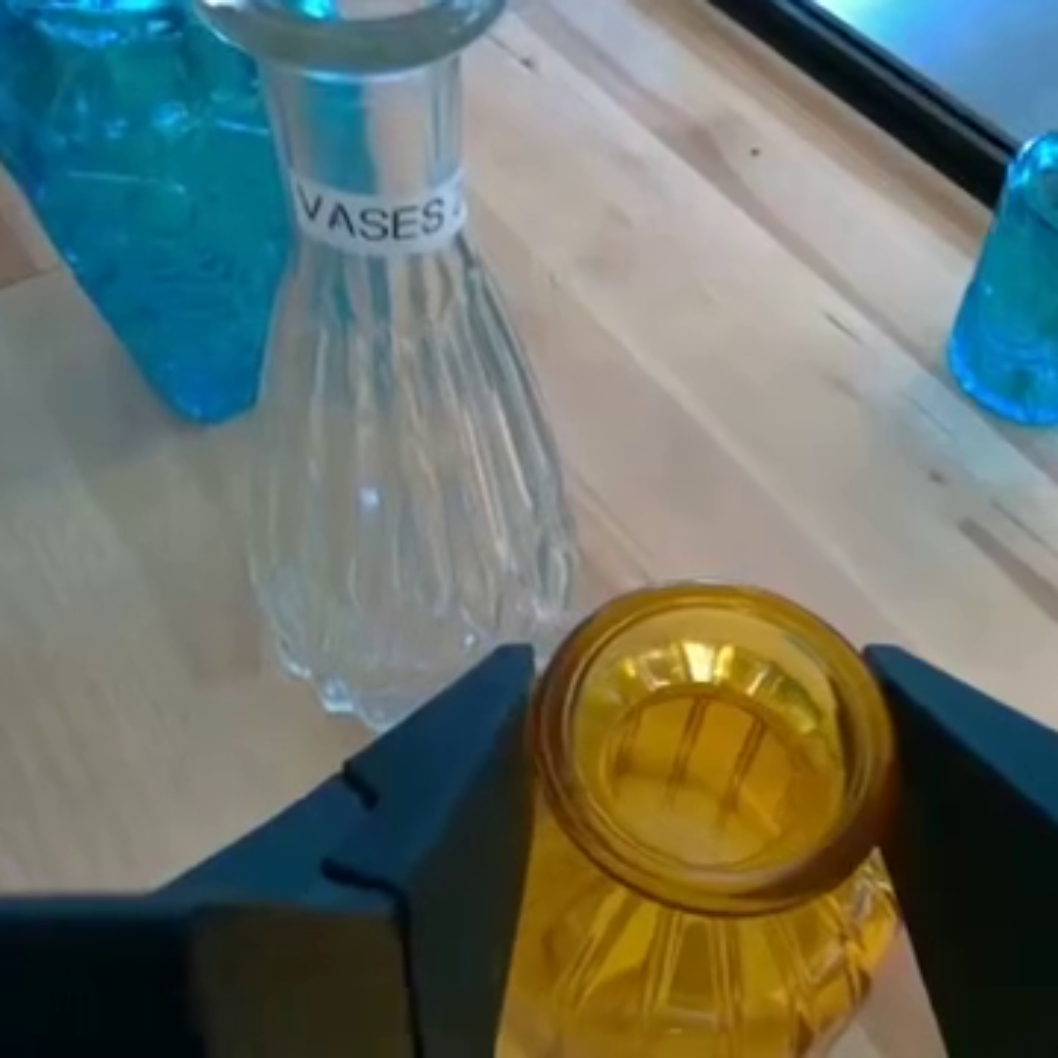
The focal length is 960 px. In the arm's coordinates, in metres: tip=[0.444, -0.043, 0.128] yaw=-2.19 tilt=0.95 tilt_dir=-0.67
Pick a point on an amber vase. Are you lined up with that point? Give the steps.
Amber vase: at (709, 780)
Spot straight below the gripper: (697, 695)
Error right in the image: about 0.001 m
Error up in the image: about -0.010 m
Image right, in the arm's axes = (cos(yaw), sin(yaw)) = (cos(-2.19), sin(-2.19)) = (-0.580, -0.814)
Image up, in the arm's axes = (-sin(yaw), cos(yaw)) = (0.814, -0.580)
Move = error right * image right + error up * image up = 0.001 * (-0.580, -0.814) + (-0.010) * (0.814, -0.580) = (-0.009, 0.005) m
New position = tip + move = (0.444, -0.043) + (-0.009, 0.005) = (0.435, -0.038) m
Length of the move = sqrt((-0.009)^2 + 0.005^2) = 0.010 m
Lined up (within 0.02 m)? 0.010 < 0.02, so yes
